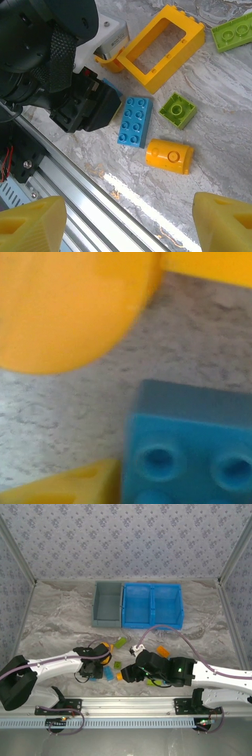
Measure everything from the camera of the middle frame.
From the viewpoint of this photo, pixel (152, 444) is 65 millimeters away.
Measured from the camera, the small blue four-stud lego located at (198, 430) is 65 millimeters away.
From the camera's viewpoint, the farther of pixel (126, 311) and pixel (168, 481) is pixel (168, 481).
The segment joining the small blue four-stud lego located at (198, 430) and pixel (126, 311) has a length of 32 millimeters.
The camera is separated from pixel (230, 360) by 77 millimeters.
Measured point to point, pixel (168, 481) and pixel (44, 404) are 42 millimeters apart.
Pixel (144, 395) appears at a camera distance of 74 millimeters.
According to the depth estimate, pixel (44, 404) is 92 millimeters from the camera.
